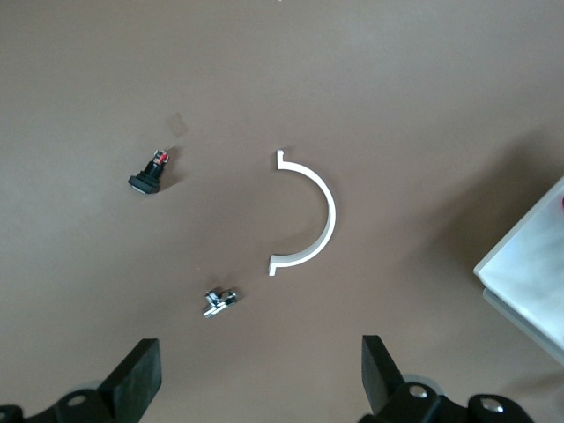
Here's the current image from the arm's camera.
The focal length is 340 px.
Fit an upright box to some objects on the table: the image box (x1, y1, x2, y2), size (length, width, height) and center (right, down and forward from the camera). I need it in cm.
- black cylindrical connector: [129, 150, 168, 194]; [5.8, 3.5, 4.5]; [-18.3, -5.9, 47.9] cm
- silver metal fitting: [203, 290, 237, 318]; [5.1, 4.2, 1.8]; [-9.9, 15.0, 55.5] cm

